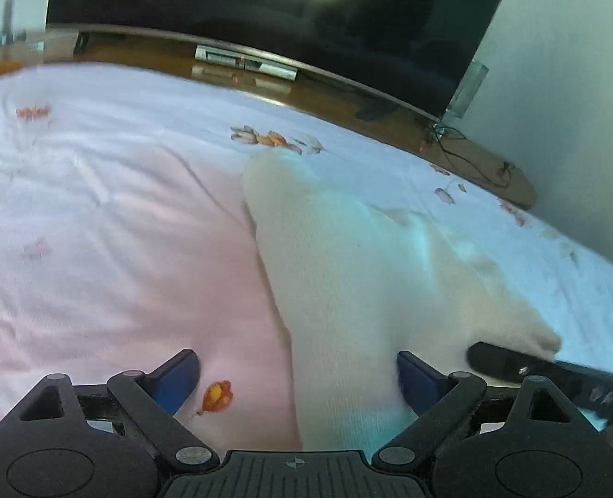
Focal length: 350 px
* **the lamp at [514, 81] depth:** not in the image
* **pink floral bedsheet position in the image:** [87, 230]
* **depth at the spot at [316, 462]:** 58 millimeters
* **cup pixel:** not in the image
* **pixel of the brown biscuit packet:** can't see any brown biscuit packet
